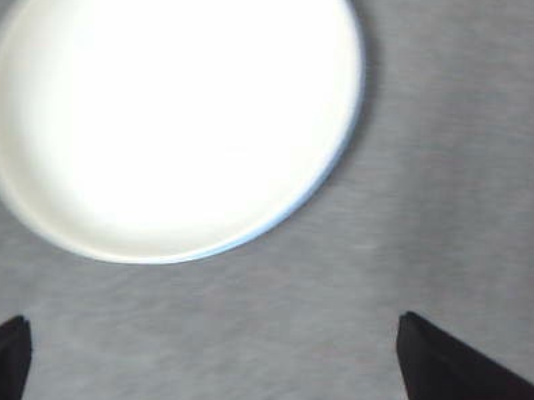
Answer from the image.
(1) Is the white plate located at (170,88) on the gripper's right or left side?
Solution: left
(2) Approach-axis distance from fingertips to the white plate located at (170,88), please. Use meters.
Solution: 0.251
